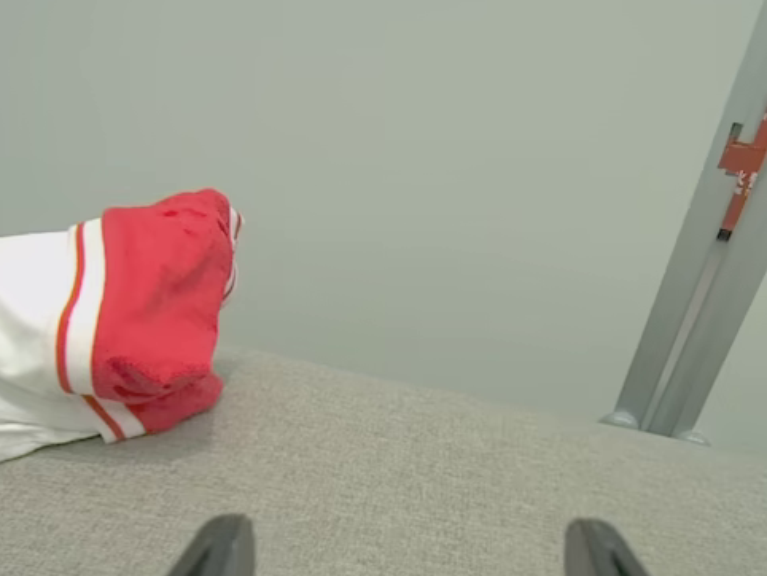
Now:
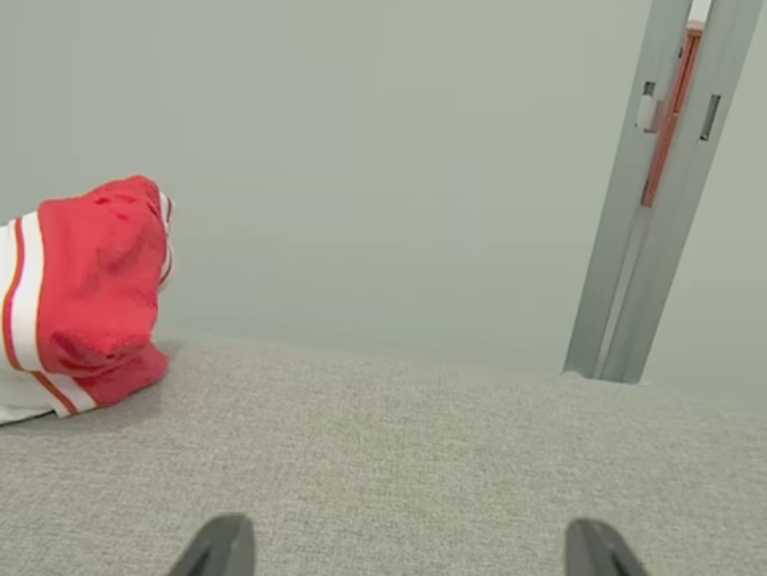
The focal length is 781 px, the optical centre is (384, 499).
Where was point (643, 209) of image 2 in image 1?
[718, 246]
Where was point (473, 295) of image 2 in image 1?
[530, 324]
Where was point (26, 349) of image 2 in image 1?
[79, 372]
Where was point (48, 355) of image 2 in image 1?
[102, 381]
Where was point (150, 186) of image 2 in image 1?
[221, 201]
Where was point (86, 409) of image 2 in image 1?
[134, 436]
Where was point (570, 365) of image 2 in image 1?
[620, 406]
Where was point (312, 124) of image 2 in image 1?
[382, 136]
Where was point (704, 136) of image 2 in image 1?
out of view
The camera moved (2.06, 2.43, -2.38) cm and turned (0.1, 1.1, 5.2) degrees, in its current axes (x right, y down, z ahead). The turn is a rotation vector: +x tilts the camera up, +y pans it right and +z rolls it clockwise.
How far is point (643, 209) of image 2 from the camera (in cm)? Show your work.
Same point in image 1: (718, 246)
Lens distortion: small
Without the rotation = (718, 246) rotated by (-0.1, -1.1, -5.2) degrees = (676, 221)
Shift in x = 676 − 643 = 33 px
Pixels from centre = 676 − 384 = 292 px
Depth = (focal length × move right − pixels from centre × move ahead) / shift = (781 × 2.06 − 292 × (-2.38)) / 33 = (1608.86 − (-694.96)) / 33 = 2303.82 / 33 = 69.8 cm
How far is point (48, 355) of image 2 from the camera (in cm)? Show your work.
Same point in image 1: (102, 381)
Lens distortion: small
Without the rotation = (102, 381) rotated by (-0.1, -1.1, -5.2) degrees = (75, 408)
Shift in y = 408 − 355 = 53 px
Pixels from centre = 408 − 499 = -91 px
Depth = (focal length × move down − pixels from centre × move ahead) / shift = (781 × 2.43 − (-91) × (-2.38)) / 53 = (1897.83 − 216.58) / 53 = 1681.25 / 53 = 31.7 cm
